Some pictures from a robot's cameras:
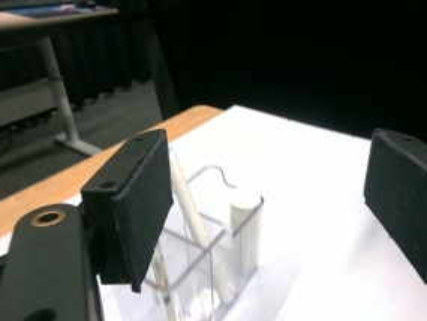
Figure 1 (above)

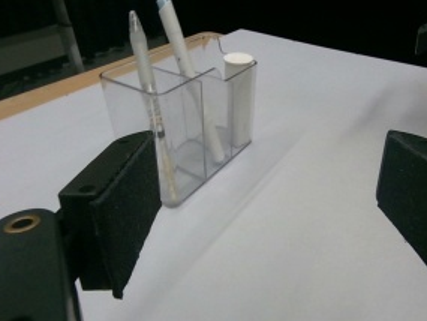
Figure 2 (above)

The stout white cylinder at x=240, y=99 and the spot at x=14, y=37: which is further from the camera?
I'd go with the spot at x=14, y=37.

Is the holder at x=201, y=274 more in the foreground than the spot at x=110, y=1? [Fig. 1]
Yes

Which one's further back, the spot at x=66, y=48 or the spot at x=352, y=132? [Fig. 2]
The spot at x=66, y=48 is the farther one.

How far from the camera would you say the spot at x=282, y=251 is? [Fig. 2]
Estimated at 9.2 in.

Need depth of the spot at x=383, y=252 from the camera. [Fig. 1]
Around 13.2 in.

